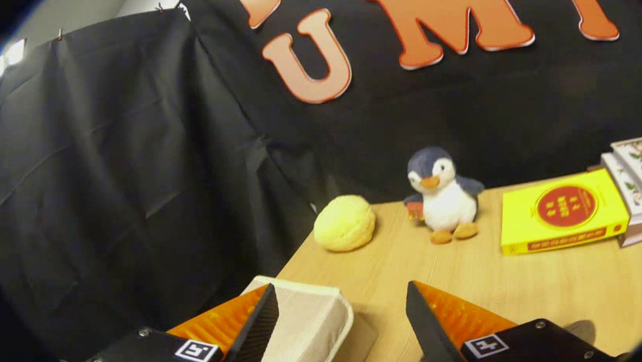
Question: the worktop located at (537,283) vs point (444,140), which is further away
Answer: point (444,140)

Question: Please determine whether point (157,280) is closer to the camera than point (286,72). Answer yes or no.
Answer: yes

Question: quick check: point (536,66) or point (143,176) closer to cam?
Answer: point (536,66)

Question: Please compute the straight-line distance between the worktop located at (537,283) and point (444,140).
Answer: 56.7 cm

